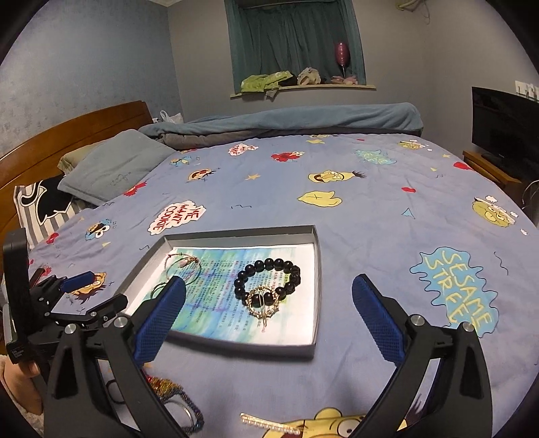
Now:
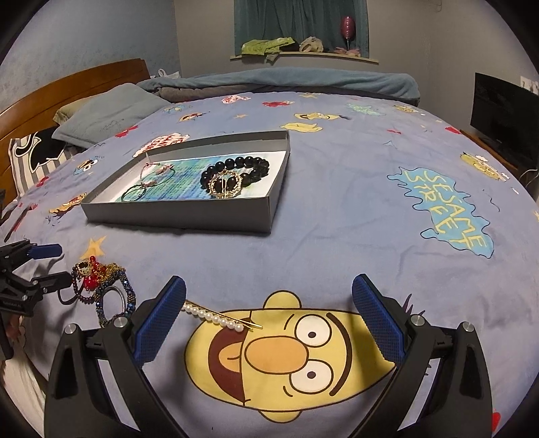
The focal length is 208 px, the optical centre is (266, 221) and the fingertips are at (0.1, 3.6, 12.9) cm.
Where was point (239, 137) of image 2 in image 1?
[263, 231]
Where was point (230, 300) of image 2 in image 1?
[288, 416]
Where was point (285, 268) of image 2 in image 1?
[330, 391]
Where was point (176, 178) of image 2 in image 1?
[205, 278]
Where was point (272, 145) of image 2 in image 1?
[298, 239]
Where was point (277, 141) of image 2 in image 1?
[303, 235]
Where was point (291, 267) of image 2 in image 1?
[335, 390]
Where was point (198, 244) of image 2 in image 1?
[253, 373]
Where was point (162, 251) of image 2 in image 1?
[217, 378]
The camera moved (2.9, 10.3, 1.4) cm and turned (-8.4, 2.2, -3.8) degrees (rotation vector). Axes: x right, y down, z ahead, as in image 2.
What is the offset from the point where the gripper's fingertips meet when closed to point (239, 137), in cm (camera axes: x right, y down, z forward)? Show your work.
Same point in image 1: (263, 231)
Lens distortion: too large to triangulate
Estimated depth ≈ 31.6 cm
Right of the camera ≈ -4.5 cm
Down from the camera ≈ -13.5 cm
From the fingertips = (right, down, depth) - fingertips = (-4.5, -13.5, 31.6) - (0.1, 3.6, 12.9) = (-4.6, -17.1, 18.7) cm
Between the fingers? no
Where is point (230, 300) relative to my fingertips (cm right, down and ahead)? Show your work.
Same point in image 1: (288, 416)
Lens distortion: too large to triangulate
Estimated depth ≈ 13.6 cm
Right of the camera ≈ -2.5 cm
Down from the camera ≈ 5.5 cm
From the fingertips = (right, down, depth) - fingertips = (-2.5, 5.5, 13.6) - (0.1, 3.6, 12.9) = (-2.6, 1.9, 0.7) cm
Between the fingers? no
